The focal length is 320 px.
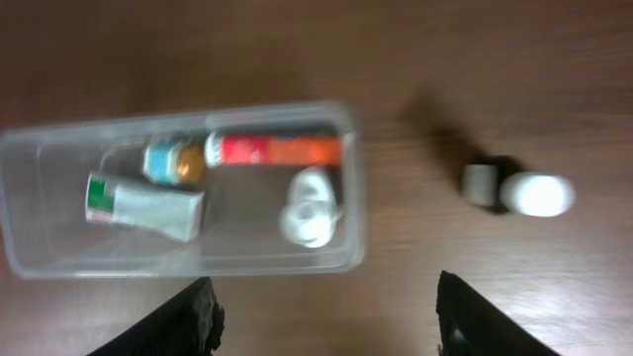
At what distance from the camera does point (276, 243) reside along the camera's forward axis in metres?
0.359

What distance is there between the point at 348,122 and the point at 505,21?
0.599 feet

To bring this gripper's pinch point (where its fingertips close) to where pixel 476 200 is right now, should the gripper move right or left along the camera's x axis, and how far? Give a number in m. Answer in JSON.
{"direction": "right", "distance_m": 0.150}

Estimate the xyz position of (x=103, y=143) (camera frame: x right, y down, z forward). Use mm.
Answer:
(-250, -39, 378)

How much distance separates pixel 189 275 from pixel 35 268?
209 millimetres

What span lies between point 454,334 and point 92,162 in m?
0.429

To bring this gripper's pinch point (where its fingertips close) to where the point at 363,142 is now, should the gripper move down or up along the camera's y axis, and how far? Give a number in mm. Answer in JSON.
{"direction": "up", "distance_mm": 71}

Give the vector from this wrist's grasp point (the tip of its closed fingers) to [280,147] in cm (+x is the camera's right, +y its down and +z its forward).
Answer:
(-3.3, -6.4, 22.3)

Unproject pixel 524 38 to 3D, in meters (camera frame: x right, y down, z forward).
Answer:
(0.208, -0.137, 0.313)

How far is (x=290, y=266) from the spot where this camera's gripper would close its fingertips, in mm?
273

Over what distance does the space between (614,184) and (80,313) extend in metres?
0.615

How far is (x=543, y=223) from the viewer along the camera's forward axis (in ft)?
1.054

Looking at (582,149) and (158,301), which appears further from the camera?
(158,301)

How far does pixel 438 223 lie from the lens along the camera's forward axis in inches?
13.16

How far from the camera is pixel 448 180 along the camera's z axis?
33.0cm

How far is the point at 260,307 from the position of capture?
0.366 metres

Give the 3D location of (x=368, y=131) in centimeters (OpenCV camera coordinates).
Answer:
(5.8, -4.8, 33.8)

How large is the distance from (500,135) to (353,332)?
260 millimetres

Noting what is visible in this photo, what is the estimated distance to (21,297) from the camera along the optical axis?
40.7cm

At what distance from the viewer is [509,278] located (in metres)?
0.329

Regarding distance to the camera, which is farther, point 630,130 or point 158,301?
point 158,301

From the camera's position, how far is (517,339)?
59 mm

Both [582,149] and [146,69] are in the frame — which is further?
[146,69]

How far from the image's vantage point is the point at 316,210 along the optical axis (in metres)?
0.240

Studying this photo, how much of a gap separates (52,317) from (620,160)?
0.665m
